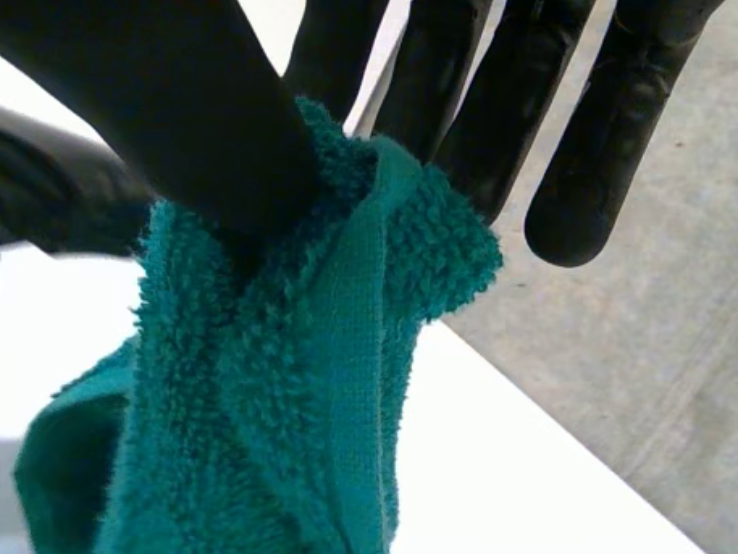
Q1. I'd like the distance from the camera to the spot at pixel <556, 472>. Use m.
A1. 0.612m

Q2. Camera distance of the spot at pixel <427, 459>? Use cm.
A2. 54.6cm

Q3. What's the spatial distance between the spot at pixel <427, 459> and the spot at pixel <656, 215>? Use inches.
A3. 13.5in

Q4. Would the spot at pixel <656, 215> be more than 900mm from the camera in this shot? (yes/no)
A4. no

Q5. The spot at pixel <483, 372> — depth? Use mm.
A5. 744mm

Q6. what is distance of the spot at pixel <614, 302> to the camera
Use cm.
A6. 67.3cm

